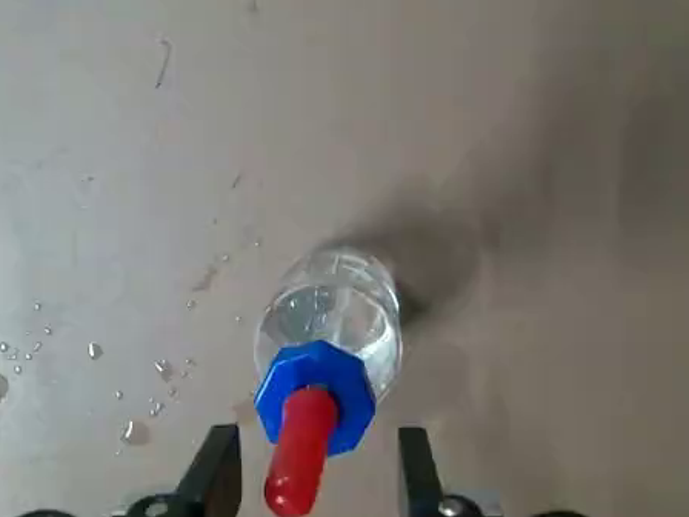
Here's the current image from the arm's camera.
Euclidean distance pixel (x=669, y=110) to pixel (x=586, y=379) (cm) = 13.1
distance between pixel (x=182, y=303) and pixel (x=460, y=336) (cm) = 13.4
measured depth of pixel (x=586, y=379) (cm) = 28.8
depth of pixel (x=669, y=110) (cm) = 25.7
pixel (x=532, y=376) distance from lens (cm) = 28.9
viewer distance to pixel (x=123, y=385) (cm) = 29.8
